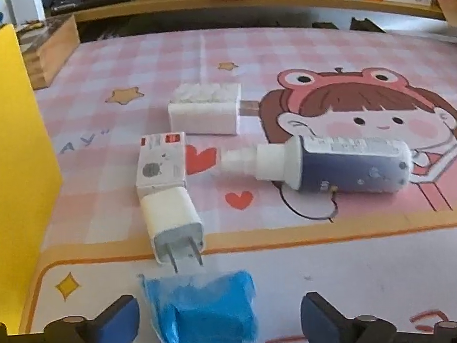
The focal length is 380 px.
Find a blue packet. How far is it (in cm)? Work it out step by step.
Position in the image: (202, 311)
Edge pixels: (152, 314), (251, 308)
Size in the image = √((251 − 152)² + (314 − 308)²) = 99 px
Actual size ≈ 4.1 cm
Depth = focal length × actual size / size in the image = 380 × 4.1 / 99 = 15.7 cm
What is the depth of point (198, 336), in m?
0.15
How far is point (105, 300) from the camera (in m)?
0.18
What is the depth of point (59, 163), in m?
0.26
